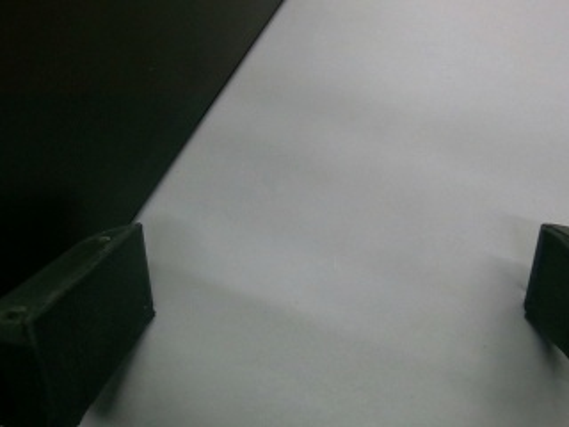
Next, the distance between pixel 562,242 and pixel 560,337. I need it in cm. A rough figure will do.
=> Approx. 2 centimetres.
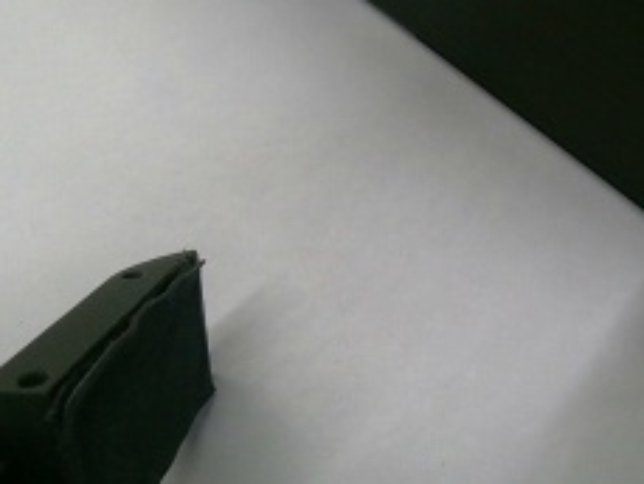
Next, the distance between pixel 482,153 and pixel 594,341. I need it in cm. A rough figure will do.
=> Approx. 4 centimetres.
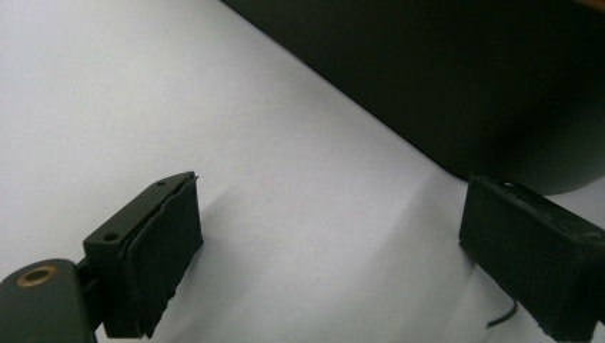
Next, the distance between pixel 318,289 and pixel 444,227. I need it in cm. A rough figure will do.
=> Approx. 5 centimetres.
